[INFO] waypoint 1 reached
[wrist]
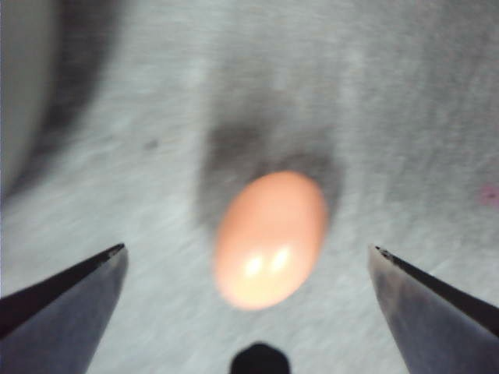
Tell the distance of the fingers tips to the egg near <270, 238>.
~1.7 centimeters
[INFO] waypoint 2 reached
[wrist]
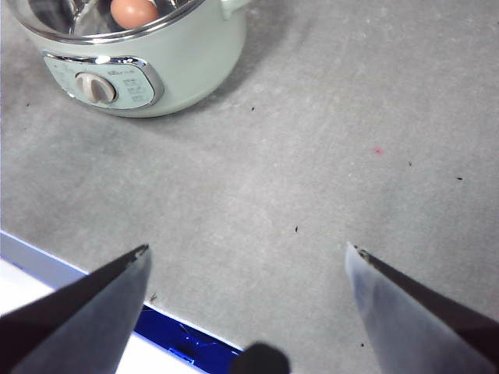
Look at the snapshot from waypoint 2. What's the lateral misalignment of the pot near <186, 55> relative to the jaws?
left by 7.1 centimeters
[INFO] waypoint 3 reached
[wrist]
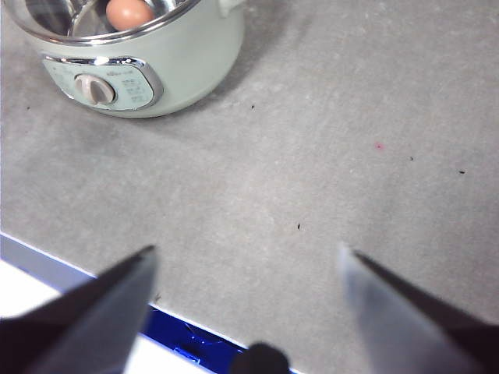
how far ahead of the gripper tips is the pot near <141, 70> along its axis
~25.8 centimeters
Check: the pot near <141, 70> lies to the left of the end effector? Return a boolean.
true
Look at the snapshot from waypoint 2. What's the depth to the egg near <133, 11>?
~41.6 centimeters
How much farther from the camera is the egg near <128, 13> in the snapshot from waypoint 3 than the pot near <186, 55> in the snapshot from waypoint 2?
5.7 centimeters
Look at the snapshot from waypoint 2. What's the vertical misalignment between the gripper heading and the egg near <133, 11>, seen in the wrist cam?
up by 11.3 centimeters
